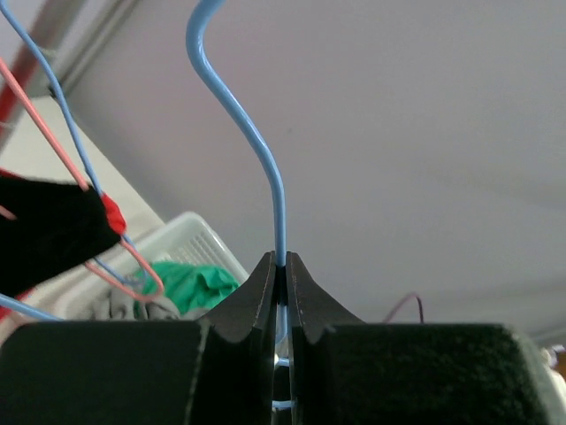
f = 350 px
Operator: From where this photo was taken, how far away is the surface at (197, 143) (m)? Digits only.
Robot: 0.731
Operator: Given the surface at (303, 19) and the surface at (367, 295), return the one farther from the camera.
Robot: surface at (367, 295)
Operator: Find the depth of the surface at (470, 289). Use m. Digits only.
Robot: 0.730
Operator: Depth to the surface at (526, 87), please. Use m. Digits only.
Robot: 0.550
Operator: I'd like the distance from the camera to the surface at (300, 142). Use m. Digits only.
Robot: 0.679
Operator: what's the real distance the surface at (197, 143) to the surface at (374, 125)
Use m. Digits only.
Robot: 0.361
